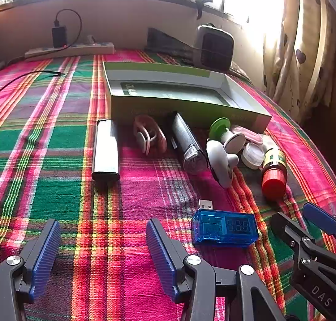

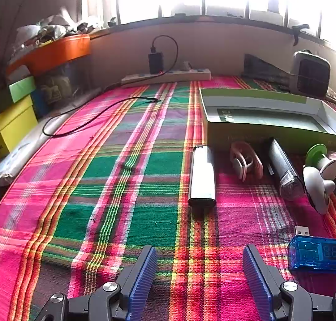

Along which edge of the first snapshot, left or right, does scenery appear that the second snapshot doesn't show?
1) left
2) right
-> 2
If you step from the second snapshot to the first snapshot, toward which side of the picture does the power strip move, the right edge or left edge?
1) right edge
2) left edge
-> 2
